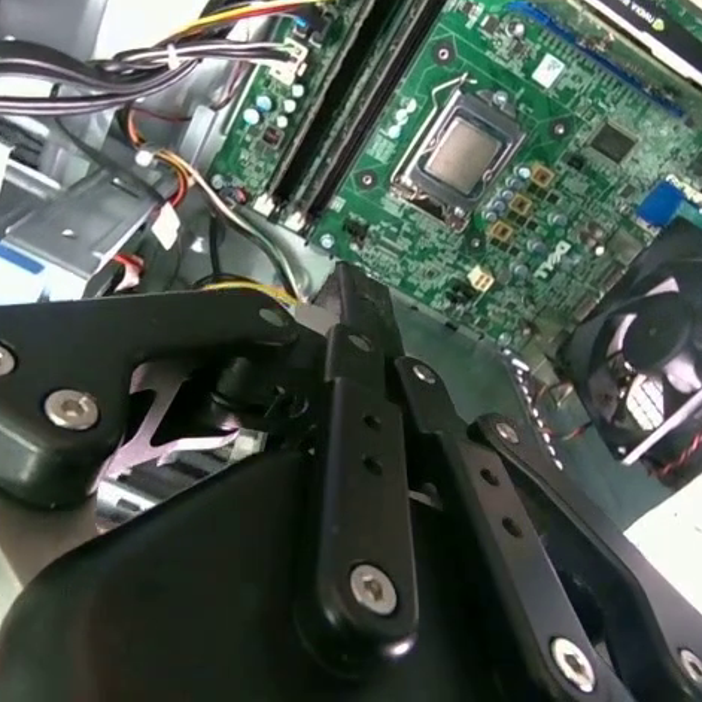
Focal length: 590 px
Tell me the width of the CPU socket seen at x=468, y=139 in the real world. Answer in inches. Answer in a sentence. The CPU socket seen at x=468, y=139 measures 1.9 inches across.
